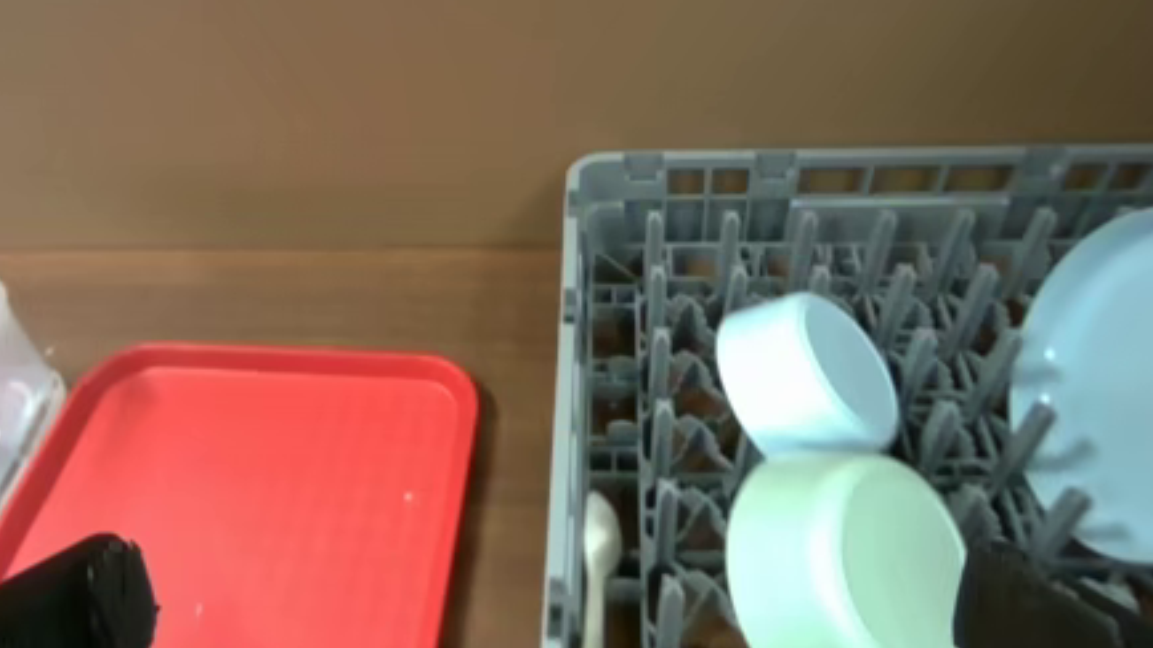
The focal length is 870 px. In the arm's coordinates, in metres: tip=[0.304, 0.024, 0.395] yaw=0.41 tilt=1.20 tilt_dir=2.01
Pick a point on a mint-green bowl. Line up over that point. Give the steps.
Mint-green bowl: pixel (848, 569)
Spot straight below the gripper: below the image
Gap right in the image: about 0.107 m
Gap up in the image: about 0.111 m
Image right, in the arm's axes = (cos(yaw), sin(yaw)) = (cos(0.41), sin(0.41)) = (0.917, 0.399)
Image up, in the arm's axes = (-sin(yaw), cos(yaw)) = (-0.399, 0.917)
Move = gap right * image right + gap up * image up = 0.107 * (0.917, 0.399) + 0.111 * (-0.399, 0.917) = (0.054, 0.144) m
Goal = tip + move = (0.304, 0.024) + (0.054, 0.144) = (0.358, 0.168) m
Length of the move = sqrt(0.054^2 + 0.144^2) = 0.154 m
Lined up already (within 0.02 m)? 0.154 >= 0.02, so no
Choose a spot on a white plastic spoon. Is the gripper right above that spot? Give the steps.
White plastic spoon: pixel (596, 548)
Spot straight below the gripper: below the image
Gap right in the image: about 0.007 m
Gap up in the image: about 0.181 m
Image right, in the arm's axes = (cos(yaw), sin(yaw)) = (cos(0.41), sin(0.41)) = (0.917, 0.399)
Image up, in the arm's axes = (-sin(yaw), cos(yaw)) = (-0.399, 0.917)
Move = gap right * image right + gap up * image up = 0.007 * (0.917, 0.399) + 0.181 * (-0.399, 0.917) = (-0.066, 0.169) m
Goal = tip + move = (0.304, 0.024) + (-0.066, 0.169) = (0.238, 0.193) m
Length of the move = sqrt((-0.066)^2 + 0.169^2) = 0.181 m
Lined up (within 0.02 m)? 0.181 >= 0.02, so no
